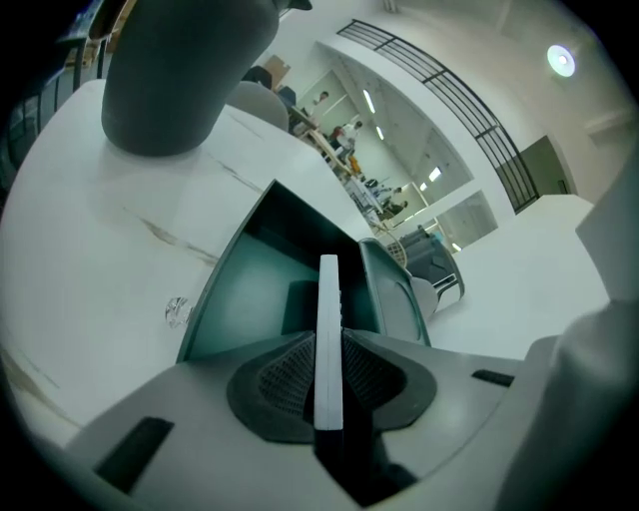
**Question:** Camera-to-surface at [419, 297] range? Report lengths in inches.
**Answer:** ~42.9 inches

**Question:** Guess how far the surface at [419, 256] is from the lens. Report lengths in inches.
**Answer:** ~48.8 inches

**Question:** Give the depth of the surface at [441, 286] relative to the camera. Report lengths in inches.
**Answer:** ~45.0 inches

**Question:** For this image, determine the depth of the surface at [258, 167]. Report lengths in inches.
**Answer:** ~8.3 inches

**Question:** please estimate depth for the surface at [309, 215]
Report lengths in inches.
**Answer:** ~6.3 inches

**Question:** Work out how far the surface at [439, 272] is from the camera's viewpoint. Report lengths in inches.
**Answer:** ~44.6 inches

